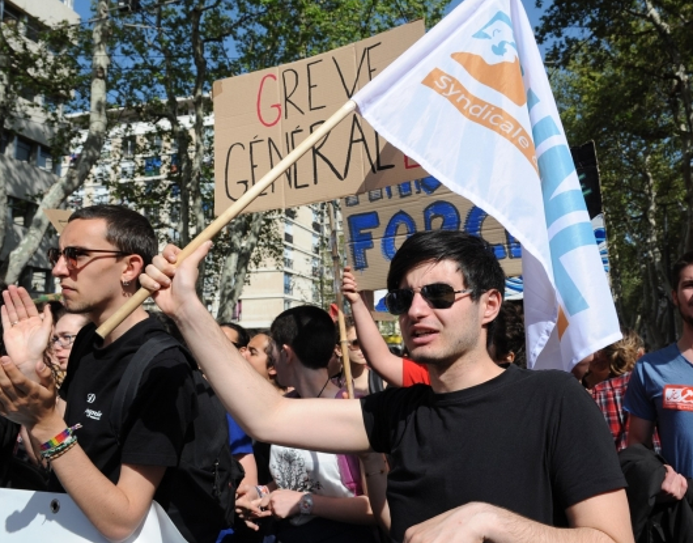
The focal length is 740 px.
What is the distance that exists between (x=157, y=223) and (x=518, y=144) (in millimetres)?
19708

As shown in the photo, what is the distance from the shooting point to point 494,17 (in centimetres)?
303

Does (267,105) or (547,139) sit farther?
(267,105)

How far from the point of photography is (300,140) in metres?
3.89

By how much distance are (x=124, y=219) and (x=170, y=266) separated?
50 cm

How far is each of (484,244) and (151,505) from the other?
46.3 inches

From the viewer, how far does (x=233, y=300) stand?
726 inches

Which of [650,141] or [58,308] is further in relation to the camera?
[650,141]

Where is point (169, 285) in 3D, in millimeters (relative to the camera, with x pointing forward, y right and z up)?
(2034, -482, -39)

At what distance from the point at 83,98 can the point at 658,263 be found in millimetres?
18282

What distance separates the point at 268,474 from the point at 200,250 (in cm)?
165

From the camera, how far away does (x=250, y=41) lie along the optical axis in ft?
56.3

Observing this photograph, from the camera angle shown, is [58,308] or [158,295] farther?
[58,308]

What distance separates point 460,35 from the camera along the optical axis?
293 cm

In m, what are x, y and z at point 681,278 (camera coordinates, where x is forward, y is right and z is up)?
(3.42, 1.55, -0.03)

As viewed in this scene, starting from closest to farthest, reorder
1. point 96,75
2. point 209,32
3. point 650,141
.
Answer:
point 96,75, point 209,32, point 650,141

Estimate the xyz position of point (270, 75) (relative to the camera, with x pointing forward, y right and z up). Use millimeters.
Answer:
(3942, -402, 1033)

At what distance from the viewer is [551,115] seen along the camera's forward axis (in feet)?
9.36

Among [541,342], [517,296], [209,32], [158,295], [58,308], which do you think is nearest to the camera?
[158,295]

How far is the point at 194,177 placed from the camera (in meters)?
16.1

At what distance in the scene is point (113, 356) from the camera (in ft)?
7.34

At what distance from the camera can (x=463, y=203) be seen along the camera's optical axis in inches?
155

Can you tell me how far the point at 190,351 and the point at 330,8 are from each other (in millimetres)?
16125
